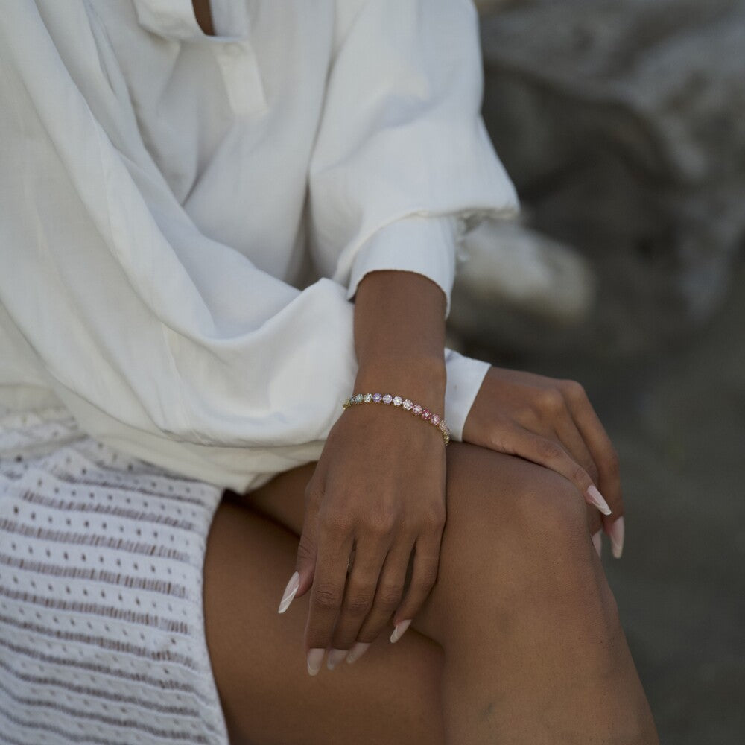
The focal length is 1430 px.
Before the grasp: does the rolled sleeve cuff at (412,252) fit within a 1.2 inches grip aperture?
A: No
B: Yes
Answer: A
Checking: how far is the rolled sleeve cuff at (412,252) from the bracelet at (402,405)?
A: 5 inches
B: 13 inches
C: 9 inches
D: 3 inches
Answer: A
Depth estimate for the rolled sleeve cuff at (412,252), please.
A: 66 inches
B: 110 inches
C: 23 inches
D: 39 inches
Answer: D
